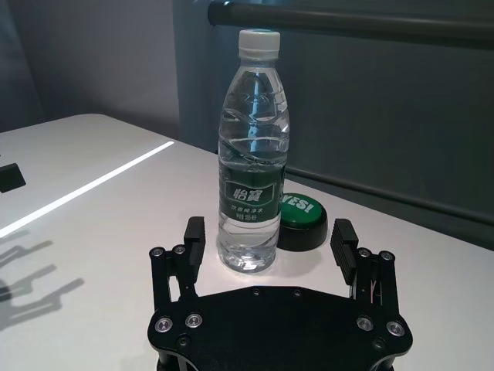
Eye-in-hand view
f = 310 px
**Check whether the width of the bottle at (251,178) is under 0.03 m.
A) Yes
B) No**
B)

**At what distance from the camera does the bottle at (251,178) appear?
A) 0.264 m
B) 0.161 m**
A)

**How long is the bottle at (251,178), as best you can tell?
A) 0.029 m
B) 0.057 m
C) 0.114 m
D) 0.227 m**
D)

